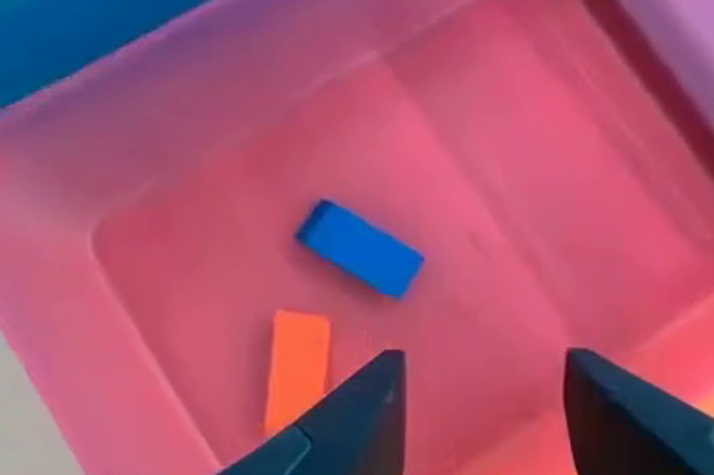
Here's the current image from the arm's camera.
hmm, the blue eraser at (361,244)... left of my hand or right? Left.
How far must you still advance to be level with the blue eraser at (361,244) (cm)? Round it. 12 centimeters.
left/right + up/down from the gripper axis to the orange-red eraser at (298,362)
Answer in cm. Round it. Left by 6 centimeters, down by 5 centimeters.
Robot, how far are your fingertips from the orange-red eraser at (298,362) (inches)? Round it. 5 inches.
